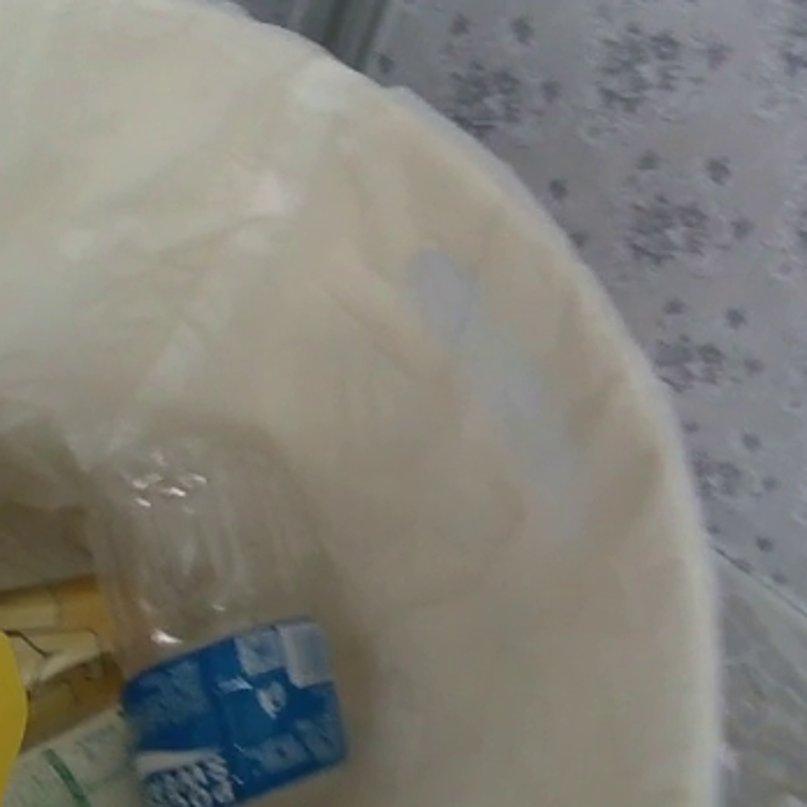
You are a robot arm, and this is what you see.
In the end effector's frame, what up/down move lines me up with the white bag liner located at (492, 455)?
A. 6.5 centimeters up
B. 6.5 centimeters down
B.
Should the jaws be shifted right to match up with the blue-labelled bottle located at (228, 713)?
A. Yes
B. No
B.
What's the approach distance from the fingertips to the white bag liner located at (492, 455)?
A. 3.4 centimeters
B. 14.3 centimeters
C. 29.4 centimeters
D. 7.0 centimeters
B.
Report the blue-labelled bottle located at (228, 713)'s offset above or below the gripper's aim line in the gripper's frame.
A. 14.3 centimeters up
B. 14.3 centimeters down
B.
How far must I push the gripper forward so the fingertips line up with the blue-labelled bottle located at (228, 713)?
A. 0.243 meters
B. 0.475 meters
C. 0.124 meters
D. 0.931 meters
C.
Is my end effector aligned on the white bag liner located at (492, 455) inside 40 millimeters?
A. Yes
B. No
B.
